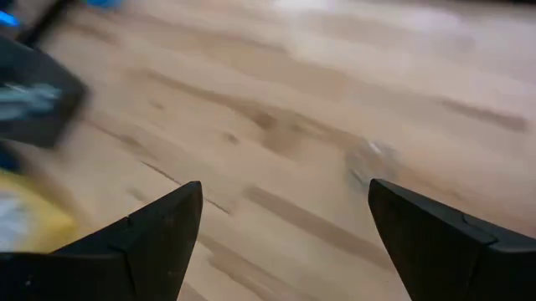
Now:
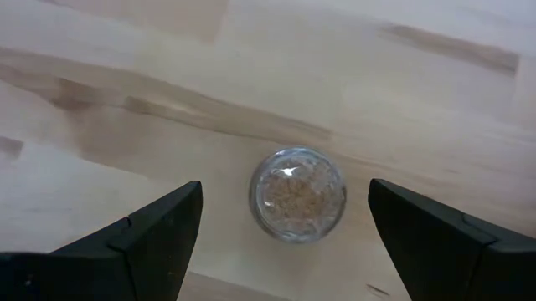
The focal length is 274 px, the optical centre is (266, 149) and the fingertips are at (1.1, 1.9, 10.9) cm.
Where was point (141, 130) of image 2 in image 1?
[299, 141]
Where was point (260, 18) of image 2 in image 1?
[365, 90]
